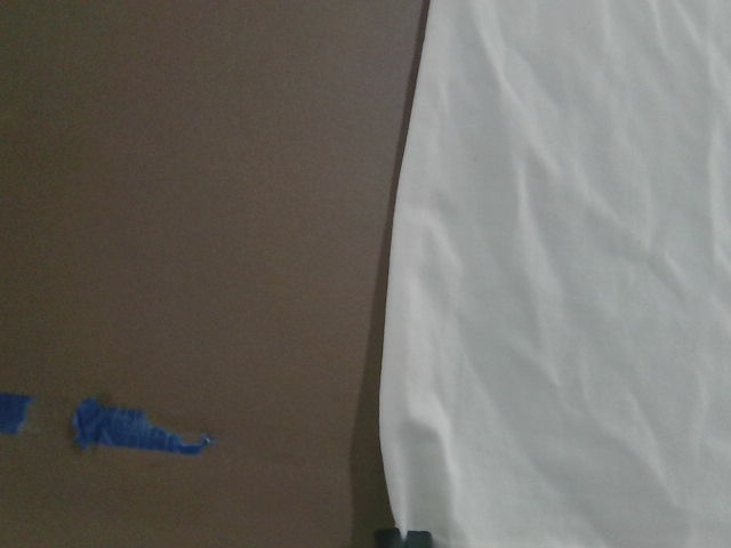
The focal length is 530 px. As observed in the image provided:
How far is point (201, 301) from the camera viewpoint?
0.154 meters

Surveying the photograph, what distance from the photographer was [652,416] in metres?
0.189

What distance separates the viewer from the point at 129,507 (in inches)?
5.64

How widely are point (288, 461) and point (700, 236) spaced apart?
0.568 ft

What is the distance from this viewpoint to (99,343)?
146 millimetres

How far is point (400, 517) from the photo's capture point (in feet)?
0.524

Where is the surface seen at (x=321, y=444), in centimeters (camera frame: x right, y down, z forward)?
(-1.3, 5.0, 15.8)

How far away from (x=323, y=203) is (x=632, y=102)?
0.419 feet

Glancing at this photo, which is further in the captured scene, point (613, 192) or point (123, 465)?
point (613, 192)

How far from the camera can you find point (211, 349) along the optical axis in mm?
153

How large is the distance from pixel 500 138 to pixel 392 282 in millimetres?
65

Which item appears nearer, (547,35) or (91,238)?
(91,238)

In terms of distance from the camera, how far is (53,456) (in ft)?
0.459

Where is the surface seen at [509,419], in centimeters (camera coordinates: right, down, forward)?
(4.7, 4.7, 17.4)

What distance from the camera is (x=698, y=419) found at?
193 mm

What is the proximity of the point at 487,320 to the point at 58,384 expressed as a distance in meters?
0.128

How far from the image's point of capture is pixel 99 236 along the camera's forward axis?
0.488 feet

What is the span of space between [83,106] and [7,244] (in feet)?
0.145

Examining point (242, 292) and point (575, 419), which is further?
point (575, 419)

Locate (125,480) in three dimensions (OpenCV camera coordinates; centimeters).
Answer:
(-6.5, 5.5, 14.4)

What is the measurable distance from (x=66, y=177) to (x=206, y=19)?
0.064m
